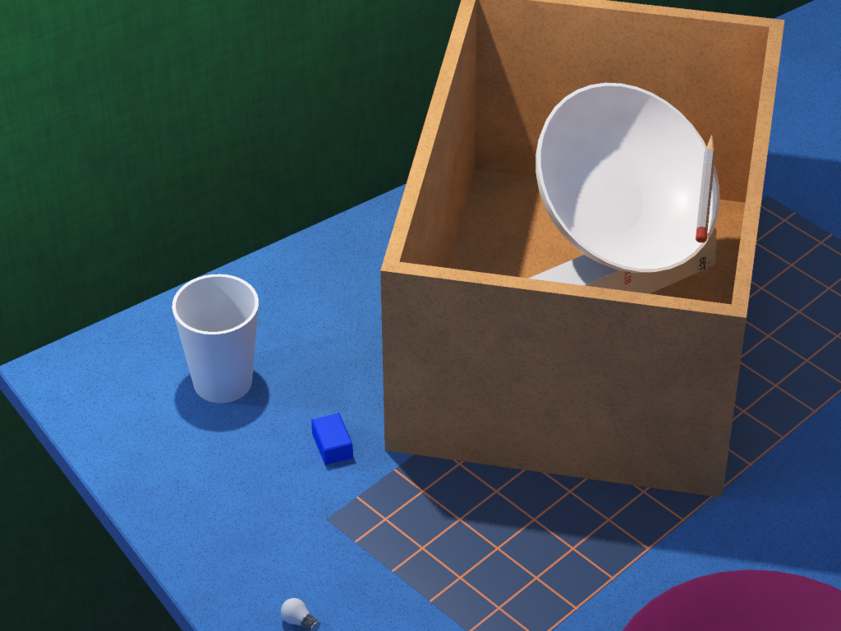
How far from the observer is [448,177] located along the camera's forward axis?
6.880 ft

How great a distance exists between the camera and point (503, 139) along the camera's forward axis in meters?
2.249

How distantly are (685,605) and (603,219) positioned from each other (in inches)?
14.98

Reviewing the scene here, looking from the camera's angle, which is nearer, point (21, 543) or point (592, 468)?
point (592, 468)

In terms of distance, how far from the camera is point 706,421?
1.913 metres

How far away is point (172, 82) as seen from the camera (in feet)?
7.204

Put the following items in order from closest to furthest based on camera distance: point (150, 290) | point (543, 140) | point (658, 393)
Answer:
point (658, 393)
point (543, 140)
point (150, 290)

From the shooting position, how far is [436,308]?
188.1cm

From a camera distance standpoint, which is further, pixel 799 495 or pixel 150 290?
pixel 150 290

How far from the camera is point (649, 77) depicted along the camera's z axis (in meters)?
2.161

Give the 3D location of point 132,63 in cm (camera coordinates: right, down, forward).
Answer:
(-27.3, -23.9, 215.1)

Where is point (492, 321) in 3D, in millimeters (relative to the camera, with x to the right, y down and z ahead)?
(60, 5, 1879)

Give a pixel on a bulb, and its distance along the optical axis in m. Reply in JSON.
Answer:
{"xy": [299, 614], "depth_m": 1.864}

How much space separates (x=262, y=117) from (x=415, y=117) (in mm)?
206

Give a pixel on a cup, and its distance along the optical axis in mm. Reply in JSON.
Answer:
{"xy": [218, 334], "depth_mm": 1982}

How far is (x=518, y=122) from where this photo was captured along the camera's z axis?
7.315ft

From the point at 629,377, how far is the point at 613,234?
0.671 feet

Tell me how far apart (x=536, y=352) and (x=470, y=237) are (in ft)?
1.108

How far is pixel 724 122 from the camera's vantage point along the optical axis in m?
2.181
